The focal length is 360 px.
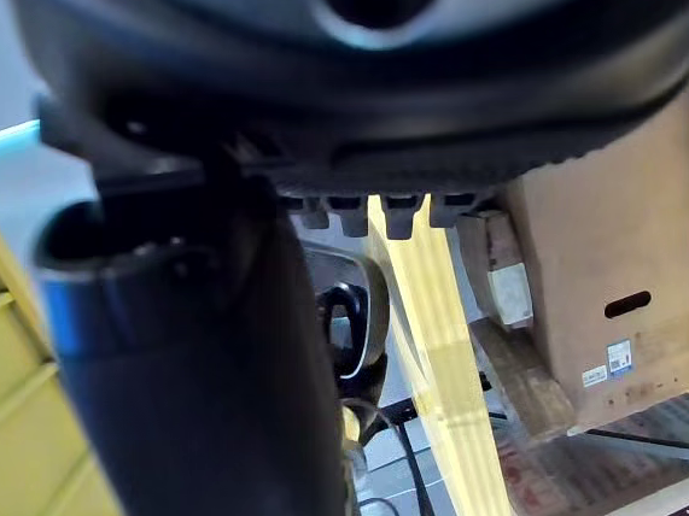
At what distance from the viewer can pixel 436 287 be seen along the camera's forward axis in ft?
1.010

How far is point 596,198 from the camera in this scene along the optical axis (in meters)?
0.510

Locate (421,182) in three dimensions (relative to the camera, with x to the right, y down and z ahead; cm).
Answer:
(1.7, -1.6, 7.9)

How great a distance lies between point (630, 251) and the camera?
0.543m

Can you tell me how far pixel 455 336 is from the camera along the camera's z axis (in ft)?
1.071

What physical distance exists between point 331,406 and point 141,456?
3.3 centimetres

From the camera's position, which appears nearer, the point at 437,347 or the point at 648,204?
the point at 437,347

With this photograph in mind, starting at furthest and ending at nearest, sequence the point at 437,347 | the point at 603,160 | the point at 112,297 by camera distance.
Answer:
the point at 603,160 → the point at 437,347 → the point at 112,297

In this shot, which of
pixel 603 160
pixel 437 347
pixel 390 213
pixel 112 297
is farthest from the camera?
pixel 603 160

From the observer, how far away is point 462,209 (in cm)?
11.1

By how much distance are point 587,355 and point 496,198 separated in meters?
0.301

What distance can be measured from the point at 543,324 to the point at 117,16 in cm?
63.8

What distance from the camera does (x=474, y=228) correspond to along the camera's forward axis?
55.9 cm

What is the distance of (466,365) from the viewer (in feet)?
1.113

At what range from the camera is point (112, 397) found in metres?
0.052

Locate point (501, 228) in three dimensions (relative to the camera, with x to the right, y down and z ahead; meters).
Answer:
(0.230, -0.042, 0.537)

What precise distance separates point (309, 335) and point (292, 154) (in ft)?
0.106

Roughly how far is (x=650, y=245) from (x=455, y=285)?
1.431ft

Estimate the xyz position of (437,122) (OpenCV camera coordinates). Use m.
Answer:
(0.014, -0.021, 0.057)

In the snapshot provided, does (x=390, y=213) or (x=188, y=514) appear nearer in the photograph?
(x=188, y=514)

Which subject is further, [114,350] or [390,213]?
[390,213]

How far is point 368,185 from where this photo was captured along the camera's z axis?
78mm
